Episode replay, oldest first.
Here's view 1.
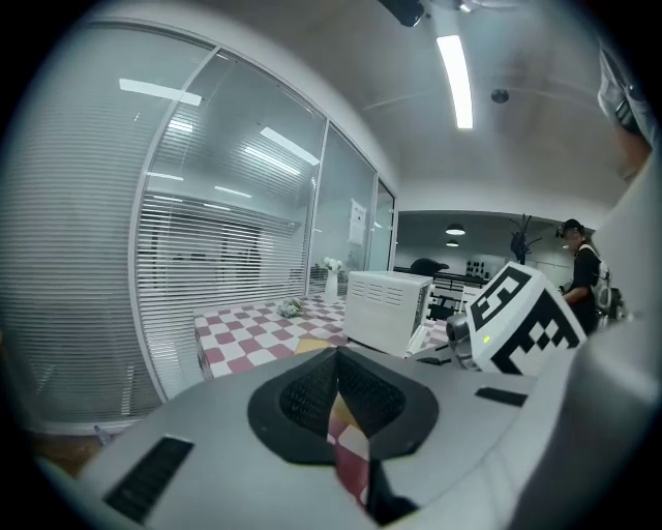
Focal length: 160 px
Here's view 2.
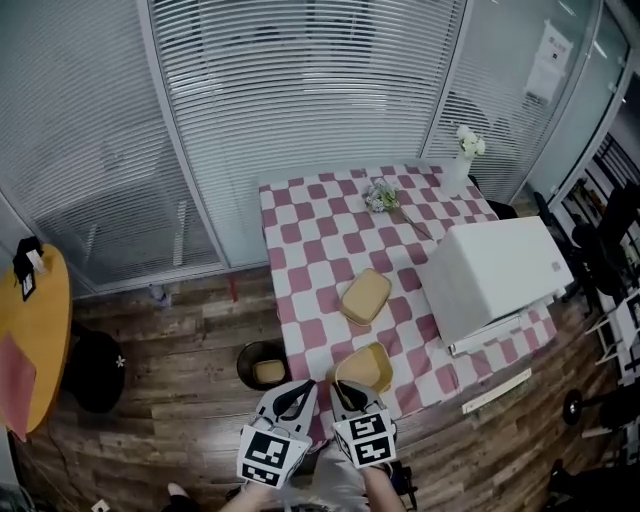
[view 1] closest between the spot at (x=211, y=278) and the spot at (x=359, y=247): The spot at (x=211, y=278)
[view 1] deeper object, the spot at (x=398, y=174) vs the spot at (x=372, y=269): The spot at (x=398, y=174)
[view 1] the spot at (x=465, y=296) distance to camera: 6.3 ft
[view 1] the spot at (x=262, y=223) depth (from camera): 2.9 ft
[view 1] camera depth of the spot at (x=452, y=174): 6.8 ft
